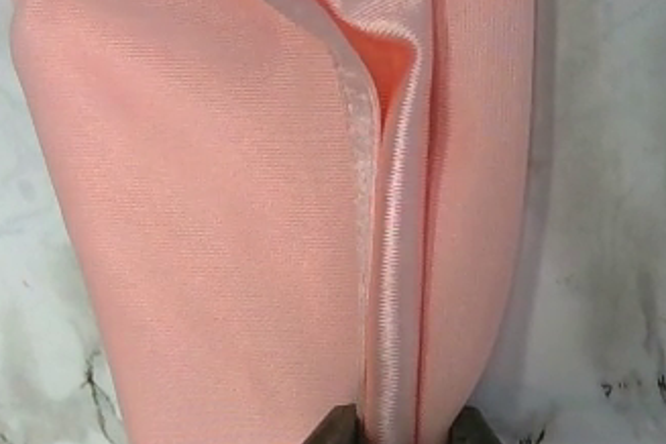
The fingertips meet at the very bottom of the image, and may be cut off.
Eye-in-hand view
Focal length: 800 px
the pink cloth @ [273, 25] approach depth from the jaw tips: 1.3 inches
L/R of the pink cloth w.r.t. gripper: left
